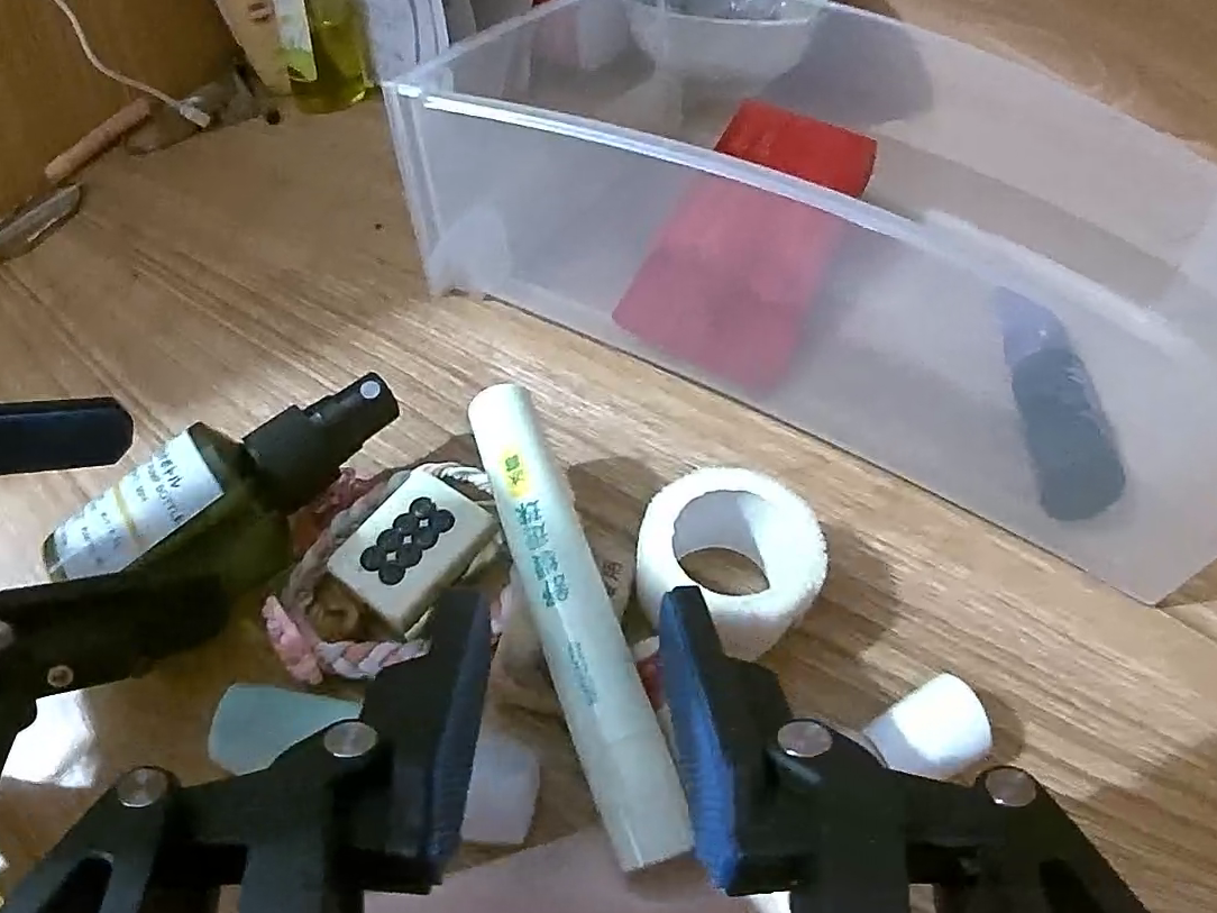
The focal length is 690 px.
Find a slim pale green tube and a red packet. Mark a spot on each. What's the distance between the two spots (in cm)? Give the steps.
Slim pale green tube: pixel (614, 729), depth ≈ 11.1 cm
Red packet: pixel (726, 282), depth ≈ 15.7 cm
Gap in the image plane ≈ 9.1 cm
Depth gap = 15.7 - 11.1 = 4.6 cm
Distance = √(gap in the image plane² + depth gap²) = √(9.1² + 4.6²) = 10.2 cm
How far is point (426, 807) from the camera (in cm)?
6.8
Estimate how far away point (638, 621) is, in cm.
14.5
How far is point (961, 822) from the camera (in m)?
0.061
